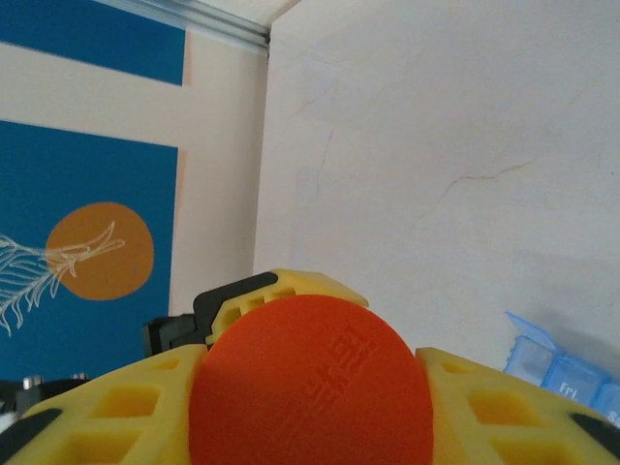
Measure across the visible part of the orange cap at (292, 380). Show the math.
True span ≈ 4.8 cm
Opposite edges: (195, 380), (426, 380)
Span in the image = 426 - 195 = 231 px
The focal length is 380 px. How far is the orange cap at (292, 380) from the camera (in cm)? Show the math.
Distance from the camera = focal length * true span / span in the image = 380 * 4.8 / 231 = 7.9 cm
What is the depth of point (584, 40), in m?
0.271
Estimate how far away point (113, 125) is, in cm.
61.4
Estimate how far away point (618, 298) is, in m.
0.248
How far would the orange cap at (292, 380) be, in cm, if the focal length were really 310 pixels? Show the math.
Distance from the camera = focal length * true span / span in the image = 310 * 4.8 / 231 = 6.4 cm
